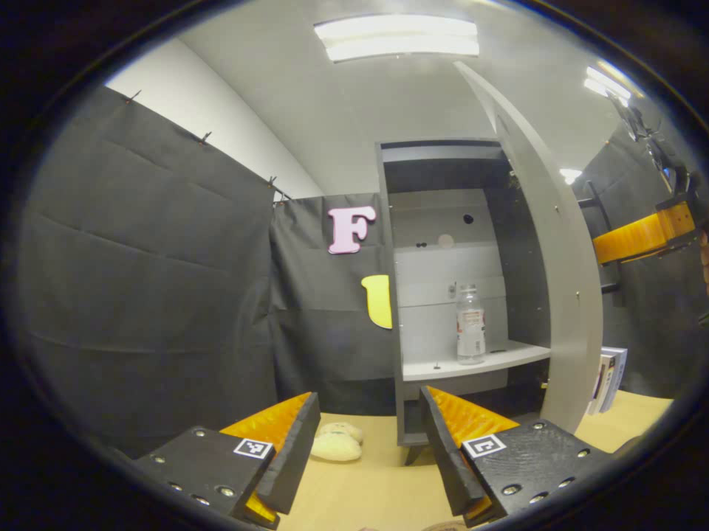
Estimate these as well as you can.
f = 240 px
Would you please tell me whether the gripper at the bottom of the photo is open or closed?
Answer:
The gripper is open.
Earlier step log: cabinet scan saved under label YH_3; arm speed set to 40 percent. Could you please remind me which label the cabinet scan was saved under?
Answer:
Label YH_3
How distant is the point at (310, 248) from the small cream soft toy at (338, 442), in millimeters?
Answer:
Roughly 1104 millimetres.
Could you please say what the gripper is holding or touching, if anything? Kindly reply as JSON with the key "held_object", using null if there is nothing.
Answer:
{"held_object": null}
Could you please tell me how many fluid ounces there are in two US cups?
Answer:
16 US fluid ounces
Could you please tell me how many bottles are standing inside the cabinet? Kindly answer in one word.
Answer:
One
